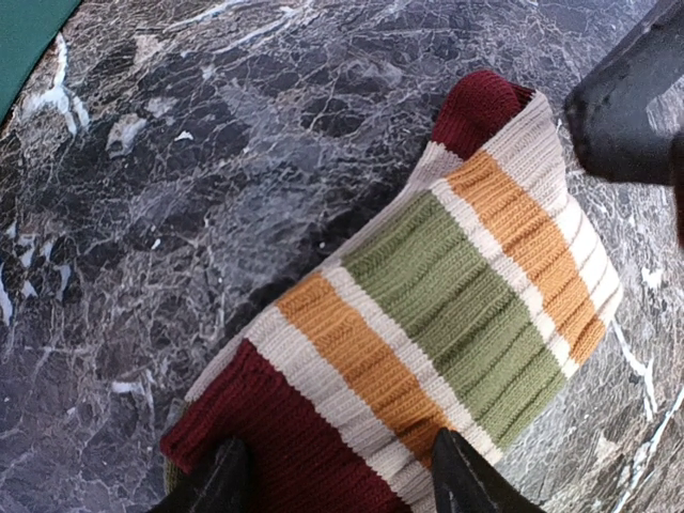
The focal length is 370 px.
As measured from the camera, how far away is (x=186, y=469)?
0.08 m

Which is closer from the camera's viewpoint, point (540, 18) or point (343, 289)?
point (343, 289)

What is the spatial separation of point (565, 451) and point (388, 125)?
0.461ft

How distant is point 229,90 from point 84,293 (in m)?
0.08

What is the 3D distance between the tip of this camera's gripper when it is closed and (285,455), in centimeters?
1.5

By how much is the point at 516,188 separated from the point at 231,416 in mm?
103

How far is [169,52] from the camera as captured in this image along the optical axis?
10.9 centimetres

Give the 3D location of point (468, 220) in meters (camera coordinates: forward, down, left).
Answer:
(0.097, -0.010, -0.037)

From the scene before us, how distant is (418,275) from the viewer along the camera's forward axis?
9.5 centimetres

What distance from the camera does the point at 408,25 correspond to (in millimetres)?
121

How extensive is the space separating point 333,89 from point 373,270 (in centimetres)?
6.4

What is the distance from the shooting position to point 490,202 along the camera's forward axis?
9.8cm

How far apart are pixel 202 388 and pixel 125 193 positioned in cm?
6.4

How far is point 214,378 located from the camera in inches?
3.66

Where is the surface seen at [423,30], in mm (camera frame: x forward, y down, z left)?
(122, -89, -35)

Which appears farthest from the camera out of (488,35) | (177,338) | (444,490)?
(488,35)

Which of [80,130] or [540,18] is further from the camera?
[540,18]

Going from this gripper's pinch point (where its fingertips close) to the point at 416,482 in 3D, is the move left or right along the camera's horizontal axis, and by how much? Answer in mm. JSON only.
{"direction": "right", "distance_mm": 22}

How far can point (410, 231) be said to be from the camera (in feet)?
0.32

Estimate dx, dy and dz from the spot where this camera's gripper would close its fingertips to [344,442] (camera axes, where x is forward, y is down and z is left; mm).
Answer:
(1, -1, -1)

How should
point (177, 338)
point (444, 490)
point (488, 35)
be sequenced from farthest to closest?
point (488, 35) → point (177, 338) → point (444, 490)

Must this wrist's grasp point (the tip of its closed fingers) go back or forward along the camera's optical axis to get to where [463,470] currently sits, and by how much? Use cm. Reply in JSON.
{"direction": "back", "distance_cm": 2.3}

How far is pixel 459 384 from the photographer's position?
0.09m

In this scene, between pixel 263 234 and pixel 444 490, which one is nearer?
pixel 444 490

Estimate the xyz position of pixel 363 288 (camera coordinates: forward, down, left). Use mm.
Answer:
(95, 8, -8)

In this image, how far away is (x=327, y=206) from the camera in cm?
11.0
